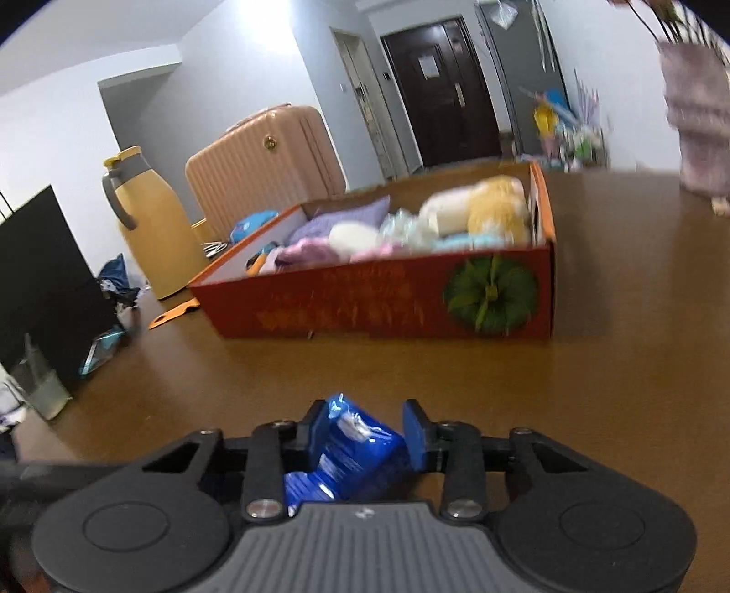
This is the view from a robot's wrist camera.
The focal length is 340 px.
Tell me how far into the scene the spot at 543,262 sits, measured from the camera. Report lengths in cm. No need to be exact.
approximately 16 cm
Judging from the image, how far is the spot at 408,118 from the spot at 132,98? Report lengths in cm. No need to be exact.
approximately 364 cm
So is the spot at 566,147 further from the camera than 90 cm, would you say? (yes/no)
yes
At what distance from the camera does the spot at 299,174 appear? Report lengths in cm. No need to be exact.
approximately 54 cm
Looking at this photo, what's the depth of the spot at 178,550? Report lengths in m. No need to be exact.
approximately 0.04 m
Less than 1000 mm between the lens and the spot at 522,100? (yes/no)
no
